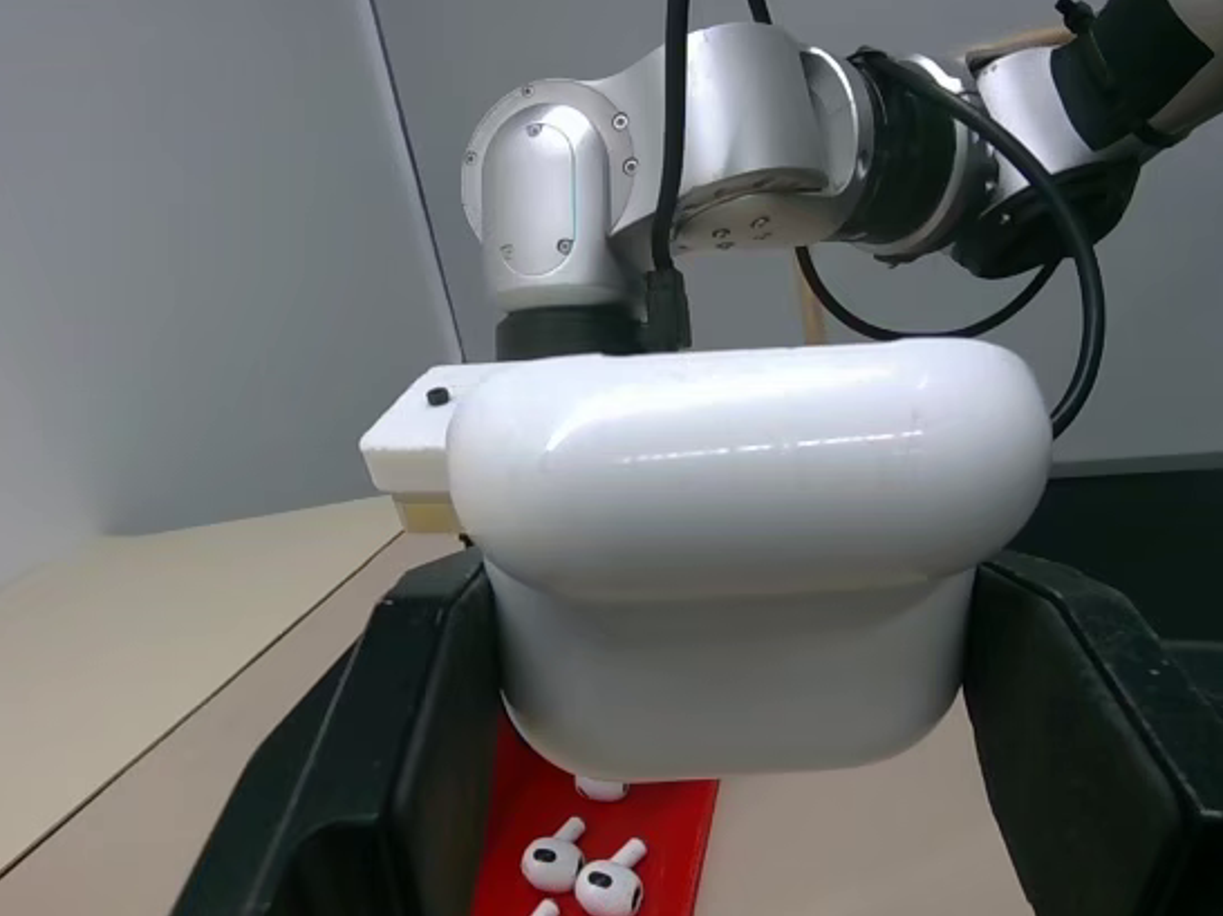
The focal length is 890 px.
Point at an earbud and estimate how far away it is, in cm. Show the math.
Pixel: (608, 890)
Endpoints: (581, 875), (639, 880)
Apparent size = sqrt((639 - 581)^2 + (880 - 875)^2) = 58 px
Actual size ≈ 1.5 cm
Distance from the camera = focal length * actual size / apparent size = 890 * 1.5 / 58 = 23.0 cm
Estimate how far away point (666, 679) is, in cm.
8.8
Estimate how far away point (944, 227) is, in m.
0.324
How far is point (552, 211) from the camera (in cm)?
25.9
